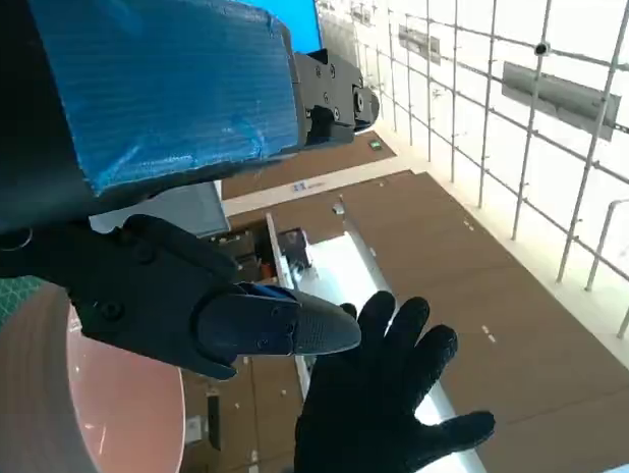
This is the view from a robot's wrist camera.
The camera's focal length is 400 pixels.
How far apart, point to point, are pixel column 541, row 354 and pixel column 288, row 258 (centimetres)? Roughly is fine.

202 centimetres

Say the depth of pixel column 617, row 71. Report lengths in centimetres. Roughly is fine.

241 centimetres

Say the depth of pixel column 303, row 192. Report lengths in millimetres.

4266 millimetres

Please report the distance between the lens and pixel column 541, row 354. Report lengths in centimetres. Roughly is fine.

229 centimetres

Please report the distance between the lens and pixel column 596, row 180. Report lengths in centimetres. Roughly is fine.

272 centimetres

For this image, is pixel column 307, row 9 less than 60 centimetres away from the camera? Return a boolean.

false

